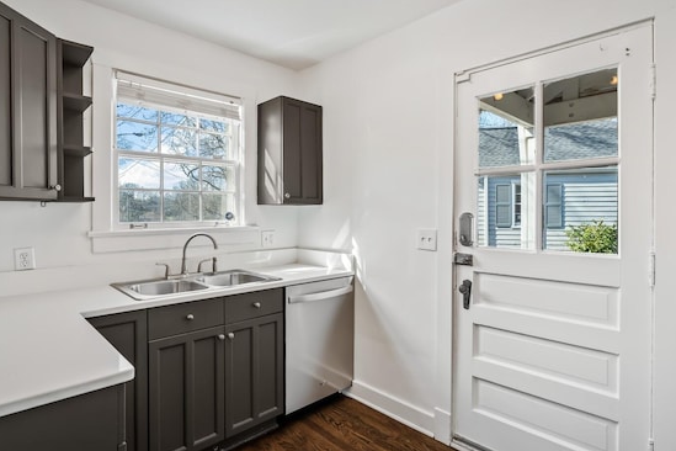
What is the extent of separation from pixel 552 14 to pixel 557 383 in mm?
1755

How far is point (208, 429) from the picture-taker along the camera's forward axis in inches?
81.7

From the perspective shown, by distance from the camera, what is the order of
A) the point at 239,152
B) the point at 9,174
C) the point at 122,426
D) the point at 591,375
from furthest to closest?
the point at 239,152 > the point at 591,375 > the point at 9,174 > the point at 122,426

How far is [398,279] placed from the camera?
8.52 feet

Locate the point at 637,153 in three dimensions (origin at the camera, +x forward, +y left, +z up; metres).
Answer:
(1.73, -1.25, 0.30)

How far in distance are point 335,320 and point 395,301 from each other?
0.45 m

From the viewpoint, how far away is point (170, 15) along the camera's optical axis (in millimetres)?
2357

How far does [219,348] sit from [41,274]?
1003 millimetres

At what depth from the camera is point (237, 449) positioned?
222cm

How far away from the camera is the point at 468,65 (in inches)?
87.8

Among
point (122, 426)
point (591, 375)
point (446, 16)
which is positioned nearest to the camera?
point (122, 426)

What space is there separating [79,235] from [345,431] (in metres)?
1.91

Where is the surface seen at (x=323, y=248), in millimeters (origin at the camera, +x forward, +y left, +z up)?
(3121, 119, -177)

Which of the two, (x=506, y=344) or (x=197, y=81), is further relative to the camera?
(x=197, y=81)

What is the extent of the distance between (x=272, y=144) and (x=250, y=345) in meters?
1.42

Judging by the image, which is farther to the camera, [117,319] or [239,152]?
[239,152]

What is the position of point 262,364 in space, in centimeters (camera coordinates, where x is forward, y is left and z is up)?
(232, 44, -81)

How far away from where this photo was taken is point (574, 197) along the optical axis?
1.90 meters

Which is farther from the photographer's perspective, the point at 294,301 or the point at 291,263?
the point at 291,263

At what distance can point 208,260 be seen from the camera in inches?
106

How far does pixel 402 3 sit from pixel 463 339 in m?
1.93

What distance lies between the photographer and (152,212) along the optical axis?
2557mm

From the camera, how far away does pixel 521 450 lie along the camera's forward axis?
2.07 metres
